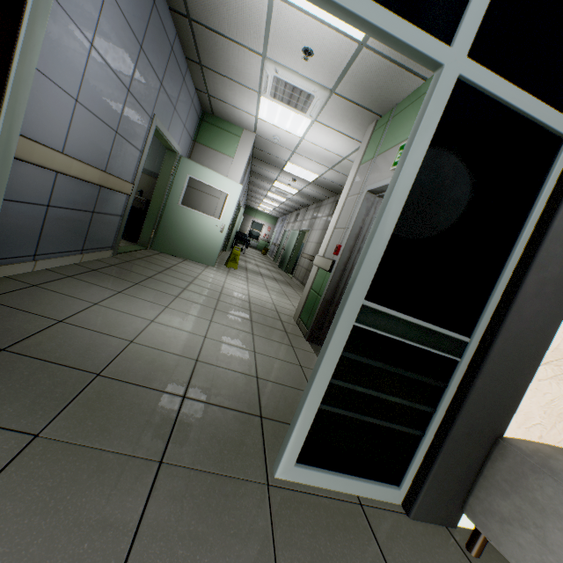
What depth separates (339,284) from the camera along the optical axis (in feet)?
12.2

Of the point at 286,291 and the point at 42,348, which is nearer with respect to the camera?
the point at 42,348

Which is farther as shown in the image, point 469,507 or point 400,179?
point 469,507

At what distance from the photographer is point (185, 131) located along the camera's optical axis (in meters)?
5.71

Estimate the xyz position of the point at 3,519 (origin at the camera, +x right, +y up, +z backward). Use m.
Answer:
(-0.84, -0.72, -0.85)

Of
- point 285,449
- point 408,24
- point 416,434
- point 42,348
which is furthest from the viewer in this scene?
point 42,348

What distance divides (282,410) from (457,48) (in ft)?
7.04

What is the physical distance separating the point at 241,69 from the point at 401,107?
2417 millimetres

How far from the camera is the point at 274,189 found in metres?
12.1

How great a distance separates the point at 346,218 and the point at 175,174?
12.5 ft

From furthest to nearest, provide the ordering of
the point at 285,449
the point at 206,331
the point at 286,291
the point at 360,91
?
the point at 286,291 → the point at 360,91 → the point at 206,331 → the point at 285,449

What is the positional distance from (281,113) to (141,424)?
530 cm

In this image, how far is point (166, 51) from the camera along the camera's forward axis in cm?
380

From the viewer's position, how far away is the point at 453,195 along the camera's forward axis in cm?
128

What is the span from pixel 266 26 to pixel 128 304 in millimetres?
3402

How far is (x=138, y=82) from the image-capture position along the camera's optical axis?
338 centimetres

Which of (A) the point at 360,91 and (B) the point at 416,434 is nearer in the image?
(B) the point at 416,434

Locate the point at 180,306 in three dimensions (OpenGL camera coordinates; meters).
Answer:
(-1.17, -0.29, -3.27)

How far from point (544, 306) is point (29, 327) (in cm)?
291

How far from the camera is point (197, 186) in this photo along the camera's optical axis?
262 inches

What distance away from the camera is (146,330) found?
2379mm

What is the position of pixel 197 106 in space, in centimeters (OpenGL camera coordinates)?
(-177, 369, -592)

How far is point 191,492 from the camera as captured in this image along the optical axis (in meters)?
1.15
